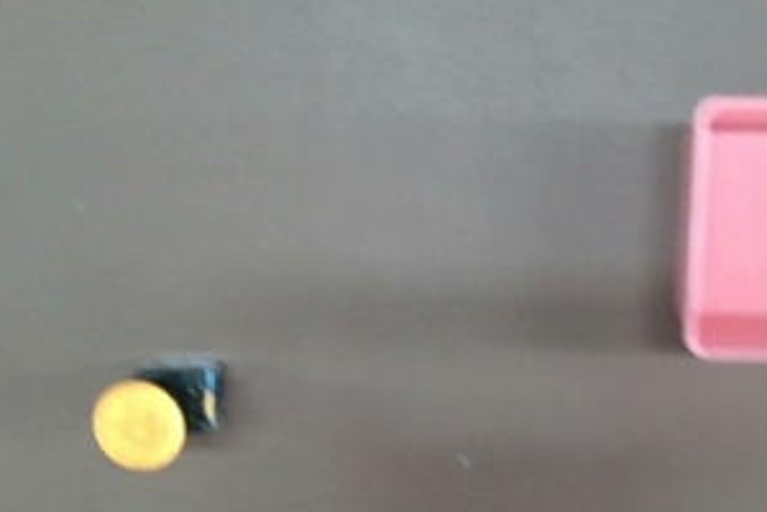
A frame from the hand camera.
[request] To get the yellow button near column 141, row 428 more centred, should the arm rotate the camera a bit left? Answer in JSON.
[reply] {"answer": "yes"}
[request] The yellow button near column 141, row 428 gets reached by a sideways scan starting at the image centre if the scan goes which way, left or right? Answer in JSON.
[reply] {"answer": "left"}
